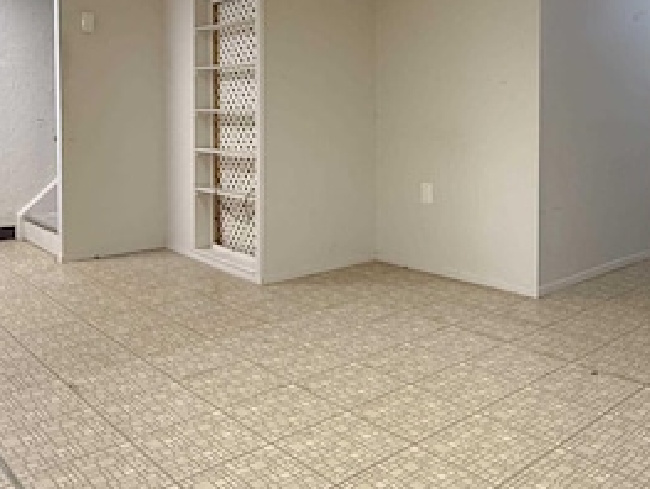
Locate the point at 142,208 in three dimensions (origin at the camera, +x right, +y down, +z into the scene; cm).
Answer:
(-148, -36, 544)

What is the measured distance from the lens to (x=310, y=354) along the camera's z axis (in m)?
3.27

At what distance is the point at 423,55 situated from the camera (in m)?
4.33

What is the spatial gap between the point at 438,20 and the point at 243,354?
8.35 ft

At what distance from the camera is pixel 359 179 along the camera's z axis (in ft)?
15.8

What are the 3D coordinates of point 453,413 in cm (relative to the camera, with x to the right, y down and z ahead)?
(52, 63, 263)

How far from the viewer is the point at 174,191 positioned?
544cm

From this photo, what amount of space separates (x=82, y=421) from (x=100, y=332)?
1007mm

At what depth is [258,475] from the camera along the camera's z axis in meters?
2.30

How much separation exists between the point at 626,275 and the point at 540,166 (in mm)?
1205

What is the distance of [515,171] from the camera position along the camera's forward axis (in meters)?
3.92

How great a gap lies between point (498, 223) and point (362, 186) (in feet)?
3.83

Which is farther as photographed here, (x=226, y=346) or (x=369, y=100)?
(x=369, y=100)

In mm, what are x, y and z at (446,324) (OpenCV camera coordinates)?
(689, 406, 3598)

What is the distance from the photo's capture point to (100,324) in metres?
3.79

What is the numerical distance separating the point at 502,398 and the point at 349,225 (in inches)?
91.4

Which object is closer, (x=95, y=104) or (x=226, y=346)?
(x=226, y=346)

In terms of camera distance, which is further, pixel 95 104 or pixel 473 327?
pixel 95 104

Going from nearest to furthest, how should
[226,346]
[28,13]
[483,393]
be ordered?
[483,393]
[226,346]
[28,13]

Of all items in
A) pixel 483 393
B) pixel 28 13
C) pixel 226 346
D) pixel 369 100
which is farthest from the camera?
pixel 28 13

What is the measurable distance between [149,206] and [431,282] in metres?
2.50

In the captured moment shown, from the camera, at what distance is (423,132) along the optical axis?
4.45m

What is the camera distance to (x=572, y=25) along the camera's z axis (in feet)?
12.4
